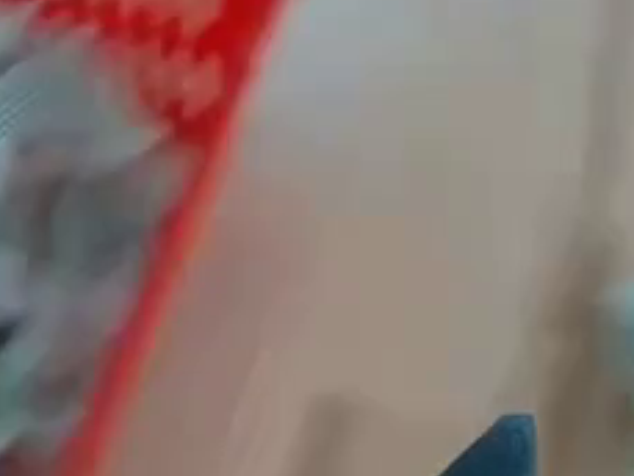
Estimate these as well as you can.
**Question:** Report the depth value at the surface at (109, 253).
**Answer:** 211 millimetres

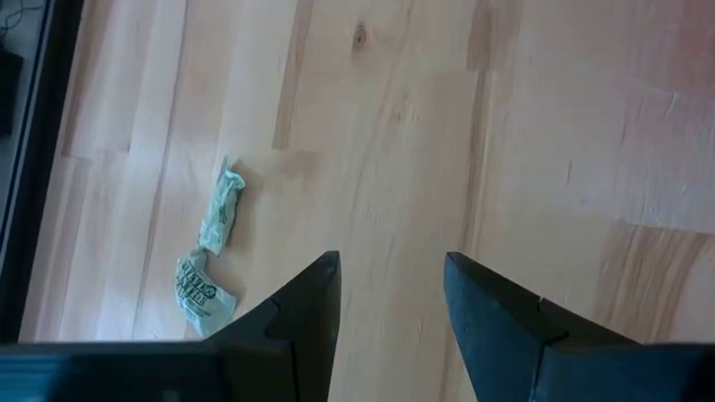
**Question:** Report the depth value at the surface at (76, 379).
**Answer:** 35 millimetres

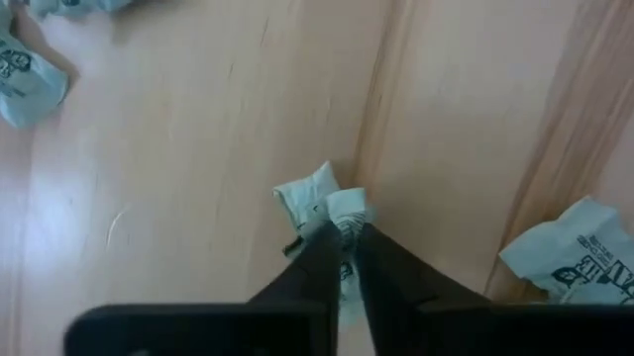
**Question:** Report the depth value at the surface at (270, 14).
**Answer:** 113 millimetres

